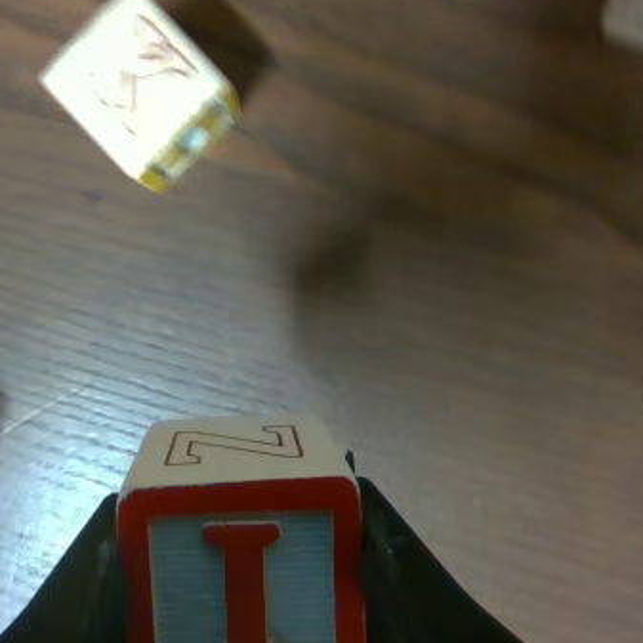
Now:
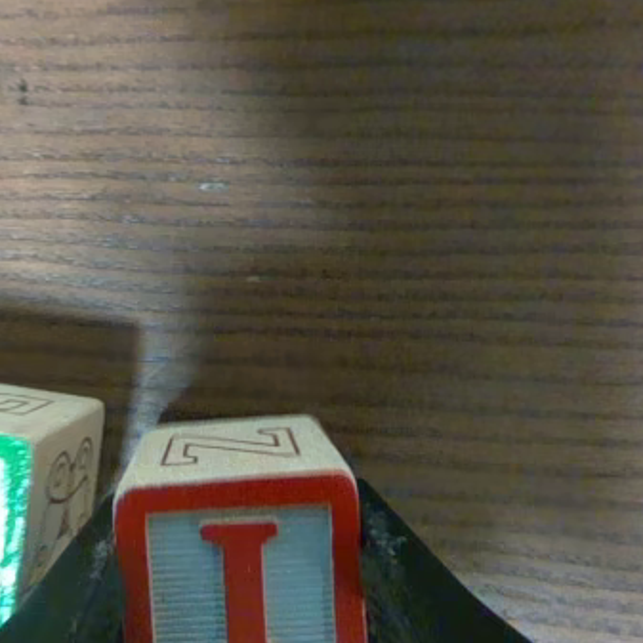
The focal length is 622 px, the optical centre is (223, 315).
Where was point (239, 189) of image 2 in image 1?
[84, 330]
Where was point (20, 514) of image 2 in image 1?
out of view
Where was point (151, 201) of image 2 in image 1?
[30, 323]
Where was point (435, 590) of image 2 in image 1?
on the gripper
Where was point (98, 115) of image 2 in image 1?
[8, 261]
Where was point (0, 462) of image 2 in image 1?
out of view
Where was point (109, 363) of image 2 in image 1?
out of view
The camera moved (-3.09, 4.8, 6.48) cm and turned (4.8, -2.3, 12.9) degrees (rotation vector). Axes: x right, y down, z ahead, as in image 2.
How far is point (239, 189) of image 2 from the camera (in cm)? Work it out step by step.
Same point in image 1: (84, 330)
Lens distortion: small
With the camera's turn undone = (84, 330) rotated by (-4.8, 2.3, -12.9) degrees = (122, 410)
Disparity in y = 410 - 189 = 221 px
Pixels from centre = 410 - 315 = 95 px
Depth = (focal length * move down - pixels from centre * move ahead) / disparity = (622 * 4.8 - 95 * 6.48) / 221 = (2985.6 - 615.6) / 221 = 2370 / 221 = 10.7 cm
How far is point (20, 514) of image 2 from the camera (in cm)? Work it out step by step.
Same point in image 1: out of view, so can't triangulate
Estimated depth: about 8.3 cm
